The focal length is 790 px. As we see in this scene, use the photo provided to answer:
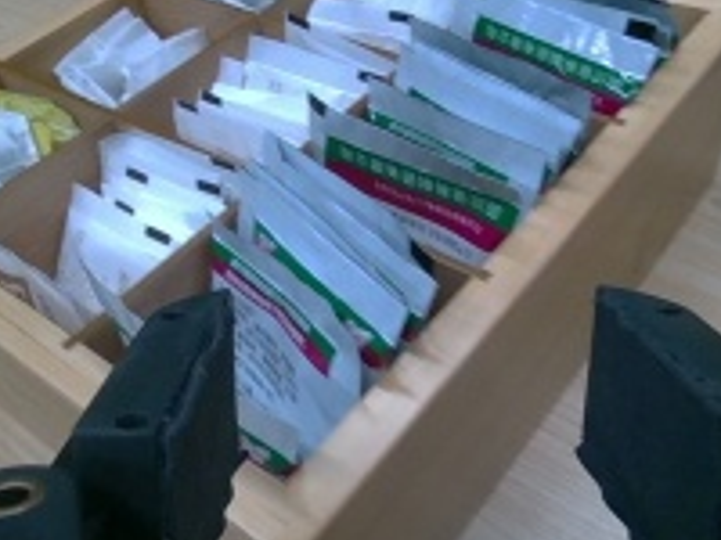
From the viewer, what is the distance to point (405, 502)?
173 mm

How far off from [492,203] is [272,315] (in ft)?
0.20

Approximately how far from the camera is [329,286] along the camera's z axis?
0.17 meters

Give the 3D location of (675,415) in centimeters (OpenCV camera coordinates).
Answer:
(3.2, 1.5, 7.9)

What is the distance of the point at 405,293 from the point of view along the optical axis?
167mm

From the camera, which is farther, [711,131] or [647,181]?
[711,131]

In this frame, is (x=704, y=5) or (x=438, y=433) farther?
(x=704, y=5)

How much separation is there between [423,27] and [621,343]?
0.17 m

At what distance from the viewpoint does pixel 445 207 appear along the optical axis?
0.662ft

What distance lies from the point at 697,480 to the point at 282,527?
0.09 metres

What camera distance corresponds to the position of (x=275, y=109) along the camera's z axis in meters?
0.24

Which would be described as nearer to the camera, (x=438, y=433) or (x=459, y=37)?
(x=438, y=433)

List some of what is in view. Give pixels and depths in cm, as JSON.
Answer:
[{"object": "upright sachets", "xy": [405, 185], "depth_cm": 20.7}]

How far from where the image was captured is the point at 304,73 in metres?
0.26

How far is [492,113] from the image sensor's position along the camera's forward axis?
0.21m

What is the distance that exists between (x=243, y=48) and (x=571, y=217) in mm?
147

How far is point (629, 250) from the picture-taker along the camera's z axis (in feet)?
0.80

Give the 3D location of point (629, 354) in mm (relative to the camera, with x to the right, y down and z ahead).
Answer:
(30, 10, 89)
